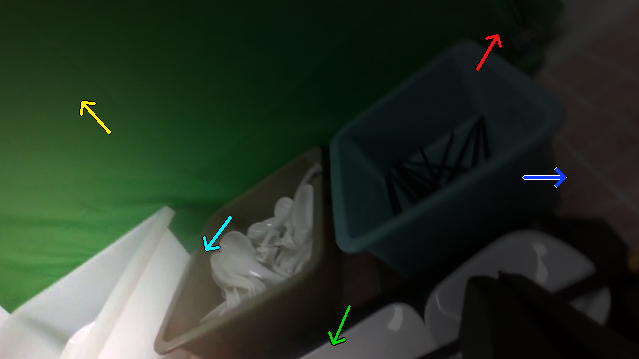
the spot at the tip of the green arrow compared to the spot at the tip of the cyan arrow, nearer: the spot at the tip of the green arrow
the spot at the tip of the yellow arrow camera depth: 64.8 cm
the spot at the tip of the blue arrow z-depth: 44.4 cm
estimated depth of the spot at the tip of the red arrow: 59.5 cm
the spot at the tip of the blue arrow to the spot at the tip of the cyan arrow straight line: 47.3 cm
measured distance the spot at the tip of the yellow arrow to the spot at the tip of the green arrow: 46.9 cm
